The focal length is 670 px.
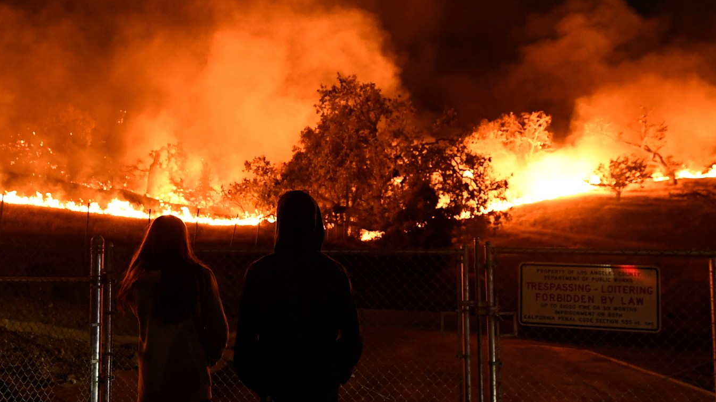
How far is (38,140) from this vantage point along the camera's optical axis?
4275 cm

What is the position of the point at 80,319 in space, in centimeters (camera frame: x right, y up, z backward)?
(-569, -246, -1305)

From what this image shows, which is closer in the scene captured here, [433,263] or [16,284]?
[16,284]

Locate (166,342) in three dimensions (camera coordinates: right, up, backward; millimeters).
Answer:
(-1104, -821, -3744)

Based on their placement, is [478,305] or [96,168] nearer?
[478,305]

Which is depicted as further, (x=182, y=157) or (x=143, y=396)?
(x=182, y=157)

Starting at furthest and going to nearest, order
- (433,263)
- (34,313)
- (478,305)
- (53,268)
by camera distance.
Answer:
(433,263) > (53,268) > (34,313) > (478,305)

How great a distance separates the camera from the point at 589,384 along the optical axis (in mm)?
10496

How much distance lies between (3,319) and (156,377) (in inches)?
361

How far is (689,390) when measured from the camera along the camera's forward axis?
404 inches

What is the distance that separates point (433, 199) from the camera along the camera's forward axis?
23177mm

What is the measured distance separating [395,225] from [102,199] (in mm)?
18101

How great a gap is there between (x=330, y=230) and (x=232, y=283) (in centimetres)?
605

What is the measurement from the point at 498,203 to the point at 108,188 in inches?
1188

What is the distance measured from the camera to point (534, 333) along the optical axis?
20.6m

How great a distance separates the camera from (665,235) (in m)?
35.1

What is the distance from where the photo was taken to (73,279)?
6275 millimetres

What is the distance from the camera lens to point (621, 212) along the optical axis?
40.6 meters

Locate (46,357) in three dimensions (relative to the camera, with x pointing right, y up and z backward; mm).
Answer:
(-5033, -2550, -10205)

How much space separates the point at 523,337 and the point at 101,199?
75.1ft

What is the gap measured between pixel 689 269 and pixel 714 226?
8.24 metres

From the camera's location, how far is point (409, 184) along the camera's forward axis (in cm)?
2295

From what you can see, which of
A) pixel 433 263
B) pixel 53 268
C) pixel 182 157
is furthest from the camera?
pixel 182 157
